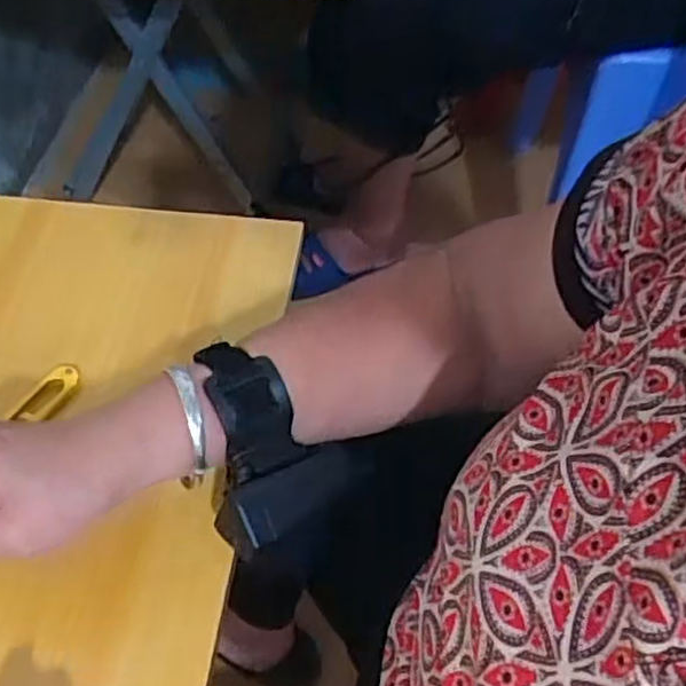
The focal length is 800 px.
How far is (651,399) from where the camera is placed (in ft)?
0.79

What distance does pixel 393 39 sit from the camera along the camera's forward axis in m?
0.86

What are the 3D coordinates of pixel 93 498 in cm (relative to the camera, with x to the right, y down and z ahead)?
(-10.7, 6.7, 32.8)

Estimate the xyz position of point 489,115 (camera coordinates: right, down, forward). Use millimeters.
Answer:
(202, -320, 1187)

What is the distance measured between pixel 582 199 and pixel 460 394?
0.374 ft

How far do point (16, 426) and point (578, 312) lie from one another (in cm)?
23.5

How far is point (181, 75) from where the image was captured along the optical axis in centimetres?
102.9

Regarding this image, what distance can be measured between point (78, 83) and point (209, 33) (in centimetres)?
32.3

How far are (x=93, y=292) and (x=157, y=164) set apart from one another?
866mm

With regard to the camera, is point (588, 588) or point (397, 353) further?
point (397, 353)

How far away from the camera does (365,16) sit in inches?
32.83

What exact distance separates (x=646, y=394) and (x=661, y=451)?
0.02 metres

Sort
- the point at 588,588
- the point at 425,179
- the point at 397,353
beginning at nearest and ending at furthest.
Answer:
the point at 588,588, the point at 397,353, the point at 425,179

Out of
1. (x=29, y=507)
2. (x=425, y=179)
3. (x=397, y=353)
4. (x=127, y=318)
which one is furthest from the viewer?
(x=425, y=179)

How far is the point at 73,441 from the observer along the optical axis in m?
0.33

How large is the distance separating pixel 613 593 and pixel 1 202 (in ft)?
1.53

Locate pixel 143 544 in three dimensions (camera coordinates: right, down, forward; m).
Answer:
(-0.098, 0.099, 0.376)

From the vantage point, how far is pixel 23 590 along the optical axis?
36.1 cm

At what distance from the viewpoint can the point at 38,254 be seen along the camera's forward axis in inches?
19.97

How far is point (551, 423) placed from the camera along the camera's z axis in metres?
0.28

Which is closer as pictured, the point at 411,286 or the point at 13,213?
the point at 411,286

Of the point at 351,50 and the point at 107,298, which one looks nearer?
the point at 107,298

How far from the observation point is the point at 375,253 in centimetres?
110.6
